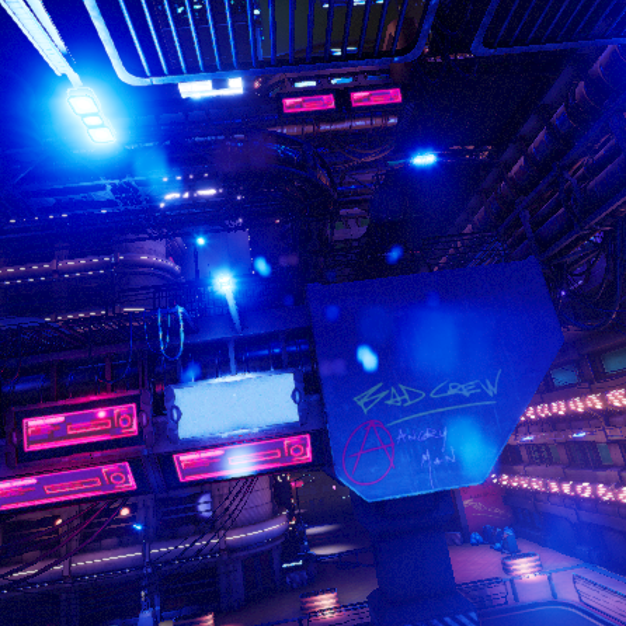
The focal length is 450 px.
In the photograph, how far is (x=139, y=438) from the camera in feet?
39.2

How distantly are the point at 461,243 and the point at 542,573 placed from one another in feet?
66.5

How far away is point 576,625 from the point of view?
20330 mm

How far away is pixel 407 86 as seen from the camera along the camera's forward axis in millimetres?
52183

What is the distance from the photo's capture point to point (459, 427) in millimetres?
12469

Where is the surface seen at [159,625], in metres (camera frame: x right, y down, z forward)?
(-9.55, 19.33, 28.05)

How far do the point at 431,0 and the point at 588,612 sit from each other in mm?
26413

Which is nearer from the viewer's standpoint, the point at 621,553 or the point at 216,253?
the point at 621,553

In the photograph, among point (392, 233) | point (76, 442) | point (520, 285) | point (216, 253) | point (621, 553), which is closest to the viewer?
point (76, 442)

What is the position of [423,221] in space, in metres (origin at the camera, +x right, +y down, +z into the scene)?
(5.61, -4.72, 22.95)

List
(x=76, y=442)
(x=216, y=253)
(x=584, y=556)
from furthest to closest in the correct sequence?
(x=216, y=253), (x=584, y=556), (x=76, y=442)

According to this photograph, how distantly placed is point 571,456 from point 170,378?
88.2 ft

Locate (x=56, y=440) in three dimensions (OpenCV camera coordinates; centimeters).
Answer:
(-675, 333, 1179)

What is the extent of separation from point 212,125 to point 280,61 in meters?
50.4

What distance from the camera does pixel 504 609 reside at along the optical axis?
22.8 meters

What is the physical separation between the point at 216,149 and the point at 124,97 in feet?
206

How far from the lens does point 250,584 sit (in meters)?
30.3

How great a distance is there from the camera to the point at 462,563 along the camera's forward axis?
31244 millimetres

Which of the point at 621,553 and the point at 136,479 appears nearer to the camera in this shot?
the point at 136,479

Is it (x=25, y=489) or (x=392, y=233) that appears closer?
(x=25, y=489)

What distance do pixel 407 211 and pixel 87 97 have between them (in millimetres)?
18754

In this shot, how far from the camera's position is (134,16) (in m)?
61.4

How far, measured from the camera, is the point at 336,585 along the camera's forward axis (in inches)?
1202
